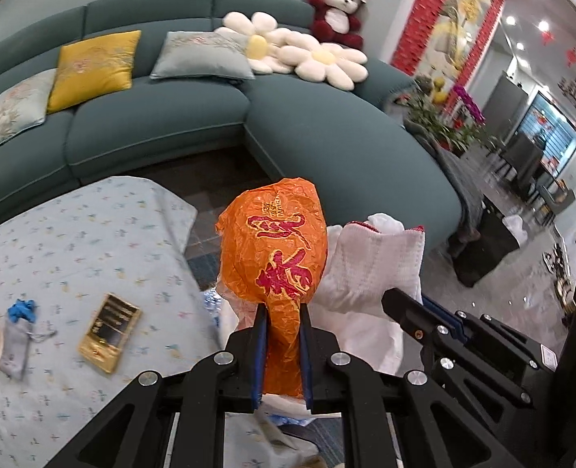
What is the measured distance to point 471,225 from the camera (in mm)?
773

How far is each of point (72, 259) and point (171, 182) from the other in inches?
31.71

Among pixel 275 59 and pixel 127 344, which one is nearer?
pixel 127 344

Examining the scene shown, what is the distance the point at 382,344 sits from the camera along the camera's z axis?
0.30 meters

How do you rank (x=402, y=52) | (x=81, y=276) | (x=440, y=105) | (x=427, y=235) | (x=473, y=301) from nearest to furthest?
(x=81, y=276), (x=427, y=235), (x=473, y=301), (x=402, y=52), (x=440, y=105)

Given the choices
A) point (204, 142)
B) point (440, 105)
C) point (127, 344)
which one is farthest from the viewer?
point (440, 105)

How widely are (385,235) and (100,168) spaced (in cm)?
88.4

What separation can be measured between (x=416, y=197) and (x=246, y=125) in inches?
25.28

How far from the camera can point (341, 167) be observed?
63.7 cm

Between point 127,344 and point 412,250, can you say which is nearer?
point 412,250

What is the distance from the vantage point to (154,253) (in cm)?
31.9

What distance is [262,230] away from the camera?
0.13 m

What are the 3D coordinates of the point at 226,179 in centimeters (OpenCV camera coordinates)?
(-28.0, -25.2, 109.8)

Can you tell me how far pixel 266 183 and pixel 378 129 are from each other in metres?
0.55

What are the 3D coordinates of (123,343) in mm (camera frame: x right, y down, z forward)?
(-192, 125, 224)

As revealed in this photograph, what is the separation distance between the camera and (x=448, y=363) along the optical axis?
7.6 cm

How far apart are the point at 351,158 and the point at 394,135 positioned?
0.35 m

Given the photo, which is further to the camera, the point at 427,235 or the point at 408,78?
the point at 408,78

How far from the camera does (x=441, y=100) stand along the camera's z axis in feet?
6.30

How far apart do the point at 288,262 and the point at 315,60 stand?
54.03 inches

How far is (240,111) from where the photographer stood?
2.774 ft

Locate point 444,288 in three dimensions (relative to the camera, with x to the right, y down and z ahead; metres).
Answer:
(0.764, 0.254, 1.022)

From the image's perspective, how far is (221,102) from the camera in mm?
805
